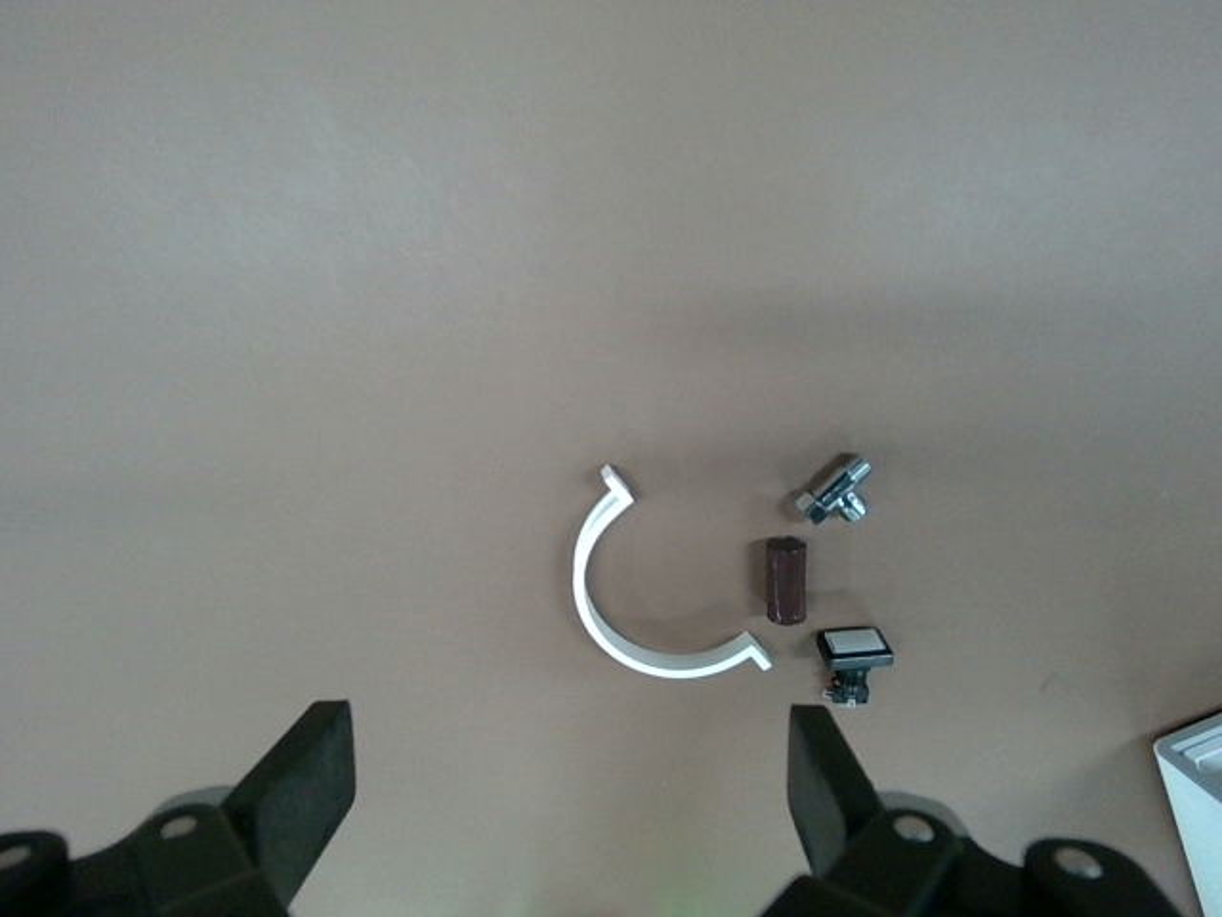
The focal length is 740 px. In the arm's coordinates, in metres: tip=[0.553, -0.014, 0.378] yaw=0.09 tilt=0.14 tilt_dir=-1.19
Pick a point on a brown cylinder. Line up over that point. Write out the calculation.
Brown cylinder: at (783, 553)
Going straight down, the gripper lands at: (580, 435)
Gap right in the picture ≈ 0.148 m
Gap up in the picture ≈ -0.090 m
Picture right, in the arm's axes = (cos(yaw), sin(yaw)) = (cos(0.09), sin(0.09)) = (0.996, 0.090)
Picture up, in the arm's axes = (-sin(yaw), cos(yaw)) = (-0.090, 0.996)
Move = gap right × picture right + gap up × picture up = 0.148 × (0.996, 0.090) + (-0.090) × (-0.090, 0.996) = (0.156, -0.076) m
Target = tip + move = (0.553, -0.014) + (0.156, -0.076) = (0.709, -0.090) m
Length of the move = √(0.156² + (-0.076)²) = 0.174 m
Lined up before the move (within 0.02 m)? 0.174 ≥ 0.02, so no
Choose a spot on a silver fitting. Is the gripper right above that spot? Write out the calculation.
Silver fitting: at (833, 495)
Going straight down, the gripper lands at: (580, 435)
Gap right in the picture ≈ 0.183 m
Gap up in the picture ≈ -0.047 m
Picture right, in the arm's axes = (cos(yaw), sin(yaw)) = (cos(0.09), sin(0.09)) = (0.996, 0.090)
Picture up, in the arm's axes = (-sin(yaw), cos(yaw)) = (-0.090, 0.996)
Move = gap right × picture right + gap up × picture up = 0.183 × (0.996, 0.090) + (-0.047) × (-0.090, 0.996) = (0.186, -0.030) m
Target = tip + move = (0.553, -0.014) + (0.186, -0.030) = (0.739, -0.044) m
Length of the move = √(0.186² + (-0.030)²) = 0.188 m
Lined up (within 0.02 m)? 0.188 ≥ 0.02, so no
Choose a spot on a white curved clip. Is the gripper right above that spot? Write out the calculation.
White curved clip: at (707, 663)
Going straight down, the gripper lands at: (580, 435)
Gap right in the picture ≈ 0.093 m
Gap up in the picture ≈ -0.181 m
Picture right, in the arm's axes = (cos(yaw), sin(yaw)) = (cos(0.09), sin(0.09)) = (0.996, 0.090)
Picture up, in the arm's axes = (-sin(yaw), cos(yaw)) = (-0.090, 0.996)
Move = gap right × picture right + gap up × picture up = 0.093 × (0.996, 0.090) + (-0.181) × (-0.090, 0.996) = (0.109, -0.172) m
Target = tip + move = (0.553, -0.014) + (0.109, -0.172) = (0.662, -0.186) m
Length of the move = √(0.109² + (-0.172)²) = 0.204 m
Lined up (within 0.02 m)? 0.204 ≥ 0.02, so no
